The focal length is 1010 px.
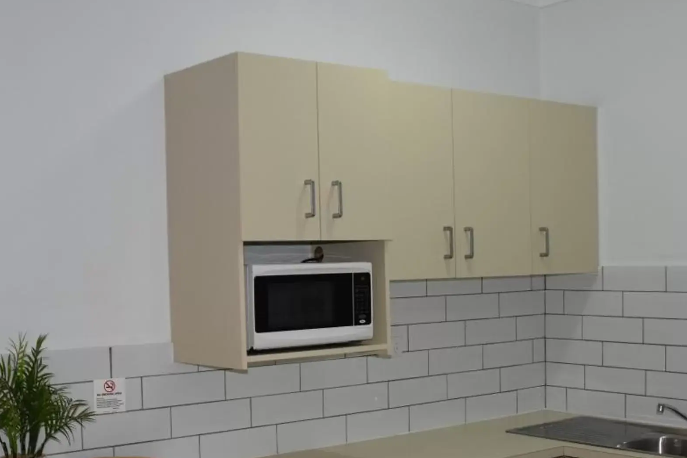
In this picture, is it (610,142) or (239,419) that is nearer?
(239,419)

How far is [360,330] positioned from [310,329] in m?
0.19

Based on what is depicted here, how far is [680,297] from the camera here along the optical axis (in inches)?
157

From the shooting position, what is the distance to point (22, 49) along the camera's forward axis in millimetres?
3092

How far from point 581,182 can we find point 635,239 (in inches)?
13.1

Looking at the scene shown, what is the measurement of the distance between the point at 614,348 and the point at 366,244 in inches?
55.5

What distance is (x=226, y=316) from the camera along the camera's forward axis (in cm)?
306

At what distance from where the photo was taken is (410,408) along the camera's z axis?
396cm

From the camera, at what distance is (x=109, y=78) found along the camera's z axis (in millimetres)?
3260

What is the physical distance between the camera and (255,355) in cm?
307

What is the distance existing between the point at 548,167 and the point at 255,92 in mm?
1493

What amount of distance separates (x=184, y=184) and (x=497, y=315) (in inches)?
64.8

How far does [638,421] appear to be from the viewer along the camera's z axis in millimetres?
4099

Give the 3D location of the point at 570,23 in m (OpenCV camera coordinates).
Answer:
(1.00, -0.90, 4.44)

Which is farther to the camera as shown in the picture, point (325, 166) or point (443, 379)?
point (443, 379)

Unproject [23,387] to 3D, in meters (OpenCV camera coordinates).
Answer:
(-0.88, 0.44, 2.80)

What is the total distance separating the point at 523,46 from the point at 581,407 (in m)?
1.61

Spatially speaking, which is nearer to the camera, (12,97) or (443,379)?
(12,97)

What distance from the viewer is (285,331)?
3.12 meters

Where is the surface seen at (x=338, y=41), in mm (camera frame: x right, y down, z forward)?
(-18, -700, 3827)

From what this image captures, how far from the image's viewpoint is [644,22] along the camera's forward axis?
164 inches
